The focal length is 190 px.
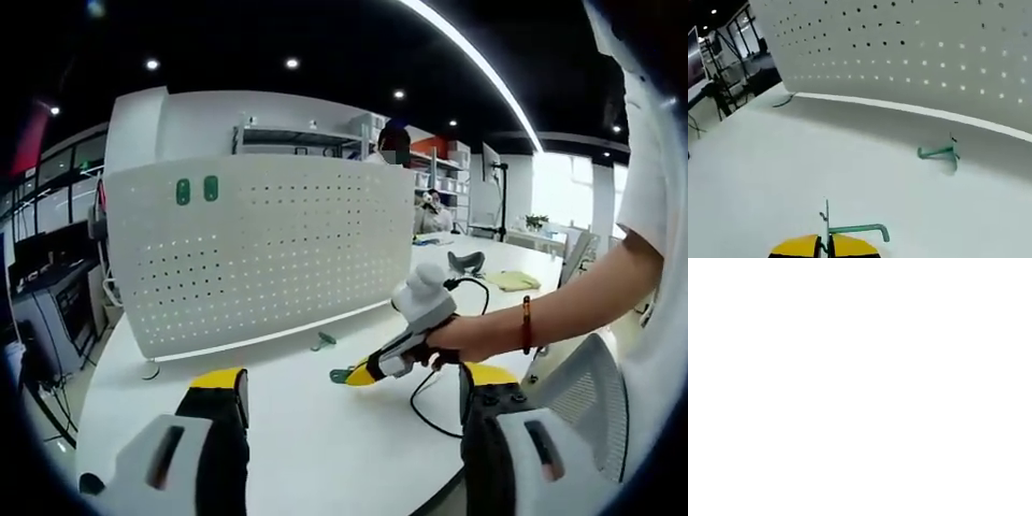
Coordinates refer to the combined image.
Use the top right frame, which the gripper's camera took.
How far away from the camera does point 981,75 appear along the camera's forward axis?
0.18 meters

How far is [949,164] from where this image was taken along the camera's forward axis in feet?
0.60

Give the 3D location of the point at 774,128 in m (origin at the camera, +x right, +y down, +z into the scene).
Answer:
(-0.158, -0.003, 0.333)

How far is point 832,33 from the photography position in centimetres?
27.1

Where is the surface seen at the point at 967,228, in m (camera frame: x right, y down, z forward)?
(0.091, 0.076, 0.123)

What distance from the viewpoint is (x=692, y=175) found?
0.26 metres

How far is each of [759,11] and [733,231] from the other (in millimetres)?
418

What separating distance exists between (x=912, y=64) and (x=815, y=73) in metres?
0.20

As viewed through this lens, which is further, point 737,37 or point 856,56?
point 737,37

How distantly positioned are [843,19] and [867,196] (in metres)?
0.24

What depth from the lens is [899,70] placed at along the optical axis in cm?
25.2

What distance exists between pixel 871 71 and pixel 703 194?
0.33 metres

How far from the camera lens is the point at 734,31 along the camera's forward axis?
15.139 feet

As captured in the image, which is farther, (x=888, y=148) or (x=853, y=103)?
(x=853, y=103)

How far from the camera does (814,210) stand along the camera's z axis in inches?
6.65

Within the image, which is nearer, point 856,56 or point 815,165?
point 815,165

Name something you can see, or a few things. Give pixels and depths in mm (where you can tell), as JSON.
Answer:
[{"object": "white pegboard", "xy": [940, 22], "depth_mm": 178}, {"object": "hook", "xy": [860, 228]}, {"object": "white table", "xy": [740, 184], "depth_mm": 219}]

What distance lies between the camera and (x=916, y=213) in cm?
14.8
